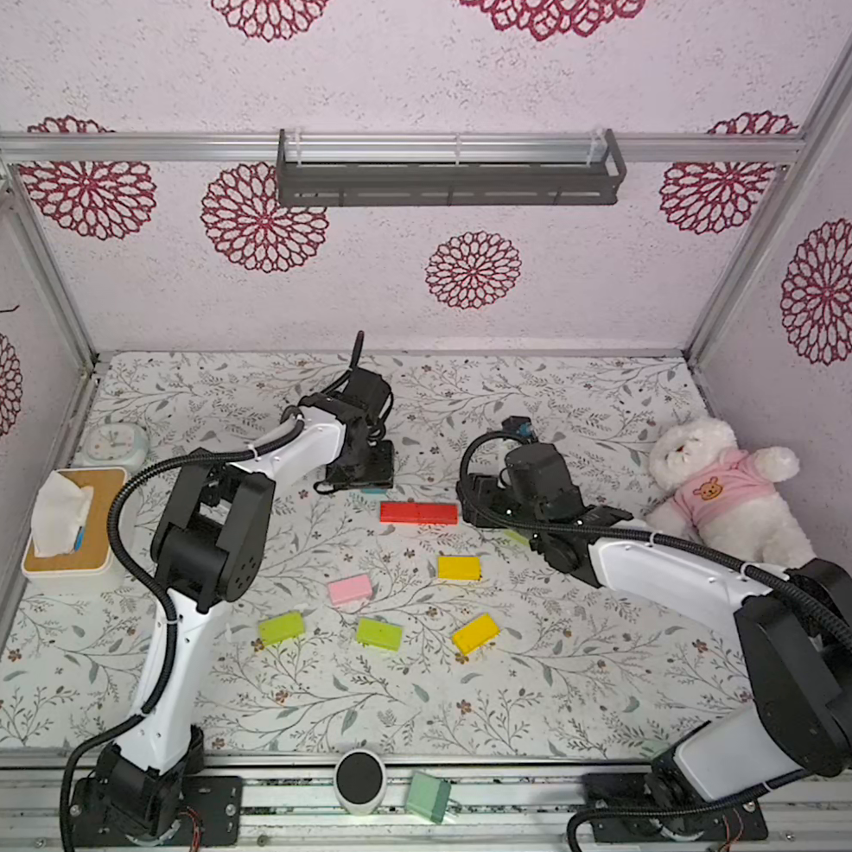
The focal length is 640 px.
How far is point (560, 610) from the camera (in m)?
0.918
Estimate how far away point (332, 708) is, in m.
0.835
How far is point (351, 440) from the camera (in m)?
0.794
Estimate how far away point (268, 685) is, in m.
0.851
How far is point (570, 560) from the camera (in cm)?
66.7
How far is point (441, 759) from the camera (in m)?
0.810
